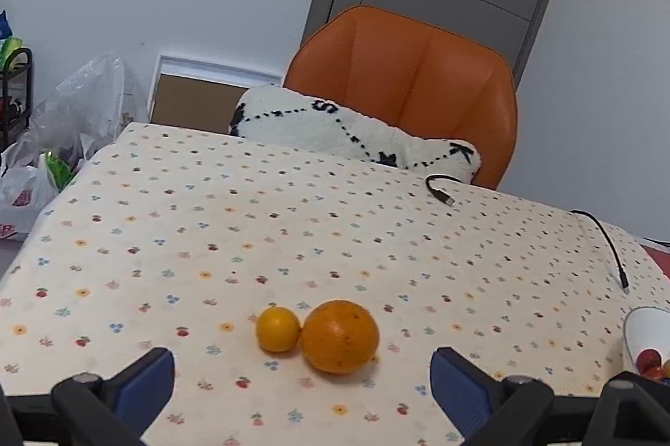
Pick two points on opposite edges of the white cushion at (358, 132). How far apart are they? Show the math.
True size: about 47.9 cm
Opposite edges: (236, 108), (480, 156)
Size in the image = sqrt((480 - 236)^2 + (156 - 108)^2) = 249 px
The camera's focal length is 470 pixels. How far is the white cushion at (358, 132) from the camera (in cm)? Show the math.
Depth = focal length * true size / size in the image = 470 * 47.9 / 249 = 90.4 cm
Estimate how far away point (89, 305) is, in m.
0.252
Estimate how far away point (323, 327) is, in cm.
24.4
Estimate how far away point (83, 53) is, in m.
1.511
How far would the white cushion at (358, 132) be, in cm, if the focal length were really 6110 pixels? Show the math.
Depth = focal length * true size / size in the image = 6110 * 47.9 / 249 = 1175.4 cm
